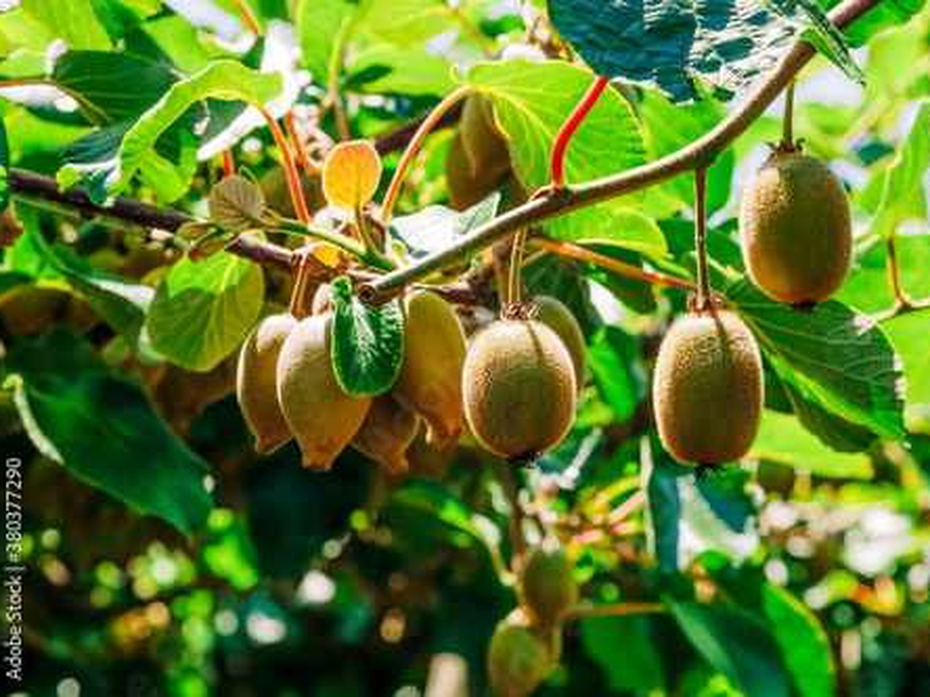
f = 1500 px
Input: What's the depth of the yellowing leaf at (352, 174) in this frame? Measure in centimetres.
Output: 61.8 cm
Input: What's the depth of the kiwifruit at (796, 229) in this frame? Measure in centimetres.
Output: 58.4 cm
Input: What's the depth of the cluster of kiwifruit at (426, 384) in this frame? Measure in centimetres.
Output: 62.1 cm
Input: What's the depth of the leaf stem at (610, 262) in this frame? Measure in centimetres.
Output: 71.8 cm
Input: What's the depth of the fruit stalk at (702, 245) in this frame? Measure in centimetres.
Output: 58.8 cm
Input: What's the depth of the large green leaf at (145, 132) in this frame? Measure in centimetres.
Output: 60.7 cm
